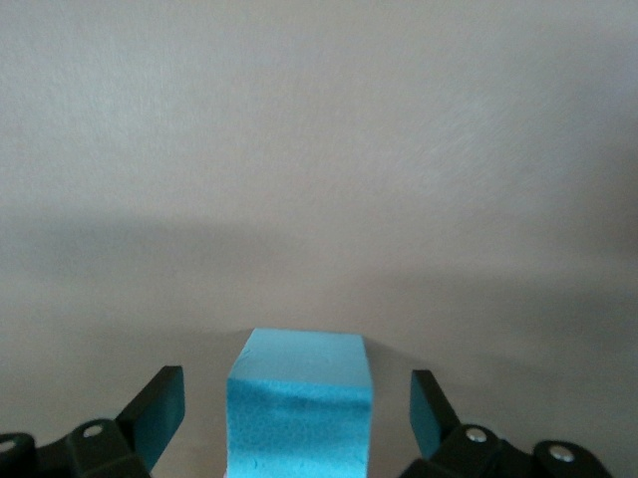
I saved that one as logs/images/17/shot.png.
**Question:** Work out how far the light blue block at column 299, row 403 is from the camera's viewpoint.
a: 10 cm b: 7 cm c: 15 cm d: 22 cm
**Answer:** c

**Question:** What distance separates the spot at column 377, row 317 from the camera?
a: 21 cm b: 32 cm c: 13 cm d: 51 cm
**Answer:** a

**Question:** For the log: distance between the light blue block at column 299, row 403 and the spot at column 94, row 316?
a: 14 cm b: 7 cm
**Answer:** a

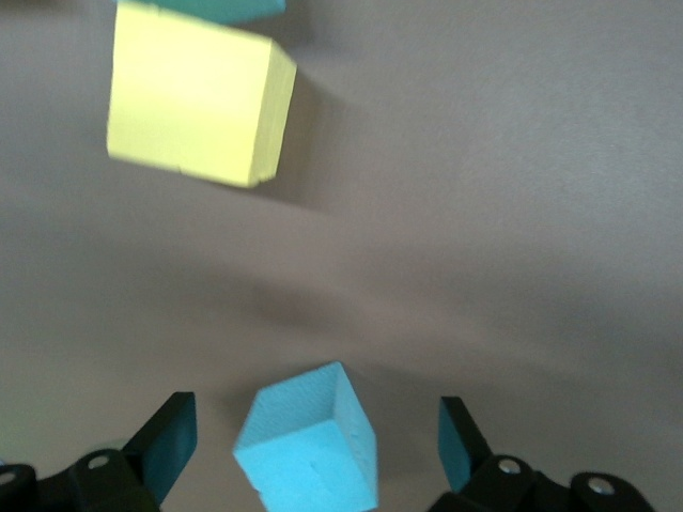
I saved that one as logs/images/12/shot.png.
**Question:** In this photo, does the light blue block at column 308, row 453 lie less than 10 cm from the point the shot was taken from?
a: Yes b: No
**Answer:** b

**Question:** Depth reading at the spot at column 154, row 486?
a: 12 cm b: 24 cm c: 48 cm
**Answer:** a

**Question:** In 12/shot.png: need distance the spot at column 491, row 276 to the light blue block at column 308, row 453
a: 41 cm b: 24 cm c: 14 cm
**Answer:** c

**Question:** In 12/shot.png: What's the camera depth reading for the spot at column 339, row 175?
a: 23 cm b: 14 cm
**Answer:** a

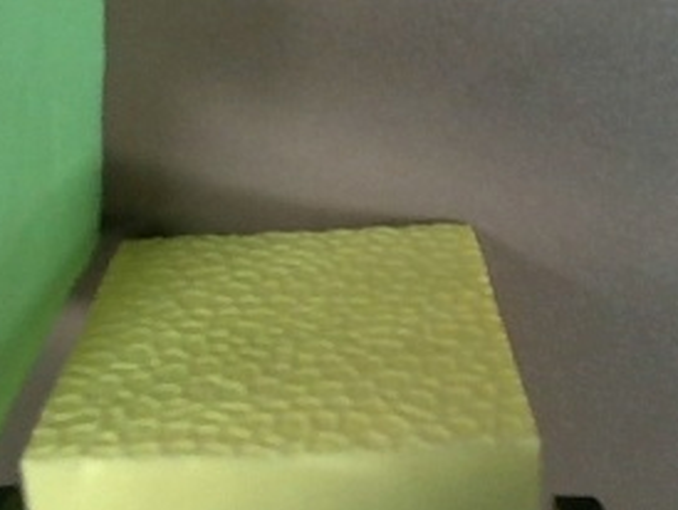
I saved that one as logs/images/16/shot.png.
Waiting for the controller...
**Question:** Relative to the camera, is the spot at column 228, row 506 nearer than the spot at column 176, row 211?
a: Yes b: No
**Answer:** a

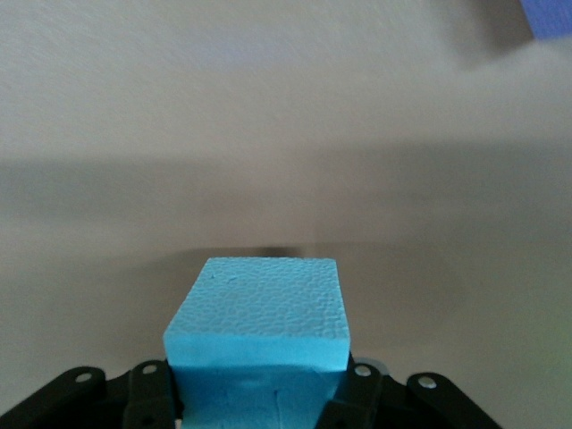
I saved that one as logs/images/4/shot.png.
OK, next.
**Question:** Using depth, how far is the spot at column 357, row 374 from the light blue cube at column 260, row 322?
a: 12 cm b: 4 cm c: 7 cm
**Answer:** b

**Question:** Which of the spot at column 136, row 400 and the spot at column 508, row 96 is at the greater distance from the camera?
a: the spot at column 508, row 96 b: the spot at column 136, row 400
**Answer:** a

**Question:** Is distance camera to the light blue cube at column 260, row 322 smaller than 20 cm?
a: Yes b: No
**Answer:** a

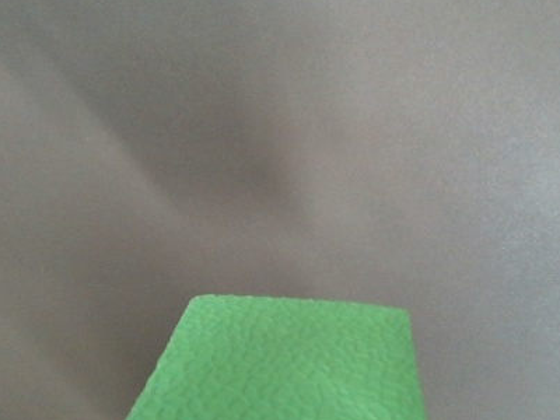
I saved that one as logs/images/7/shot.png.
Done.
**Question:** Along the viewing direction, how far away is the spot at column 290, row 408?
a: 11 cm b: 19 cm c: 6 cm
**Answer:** a

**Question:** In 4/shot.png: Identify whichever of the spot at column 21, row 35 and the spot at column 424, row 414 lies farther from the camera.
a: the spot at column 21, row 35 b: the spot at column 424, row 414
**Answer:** a

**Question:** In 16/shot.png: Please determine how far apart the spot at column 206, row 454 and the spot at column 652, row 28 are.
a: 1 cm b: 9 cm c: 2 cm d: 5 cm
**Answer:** b

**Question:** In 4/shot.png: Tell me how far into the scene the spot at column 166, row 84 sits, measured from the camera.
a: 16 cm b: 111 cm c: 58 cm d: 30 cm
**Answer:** a

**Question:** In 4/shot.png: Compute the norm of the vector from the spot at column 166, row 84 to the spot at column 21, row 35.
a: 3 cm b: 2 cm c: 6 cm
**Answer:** c

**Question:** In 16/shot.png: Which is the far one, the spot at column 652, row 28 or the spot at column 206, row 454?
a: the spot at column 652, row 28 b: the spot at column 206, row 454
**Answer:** a

